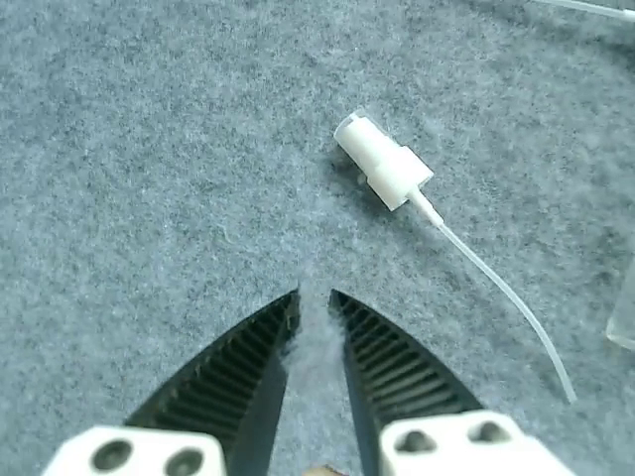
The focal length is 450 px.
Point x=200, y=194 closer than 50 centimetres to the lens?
yep

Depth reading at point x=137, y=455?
7.1 centimetres

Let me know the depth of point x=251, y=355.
10.6 centimetres

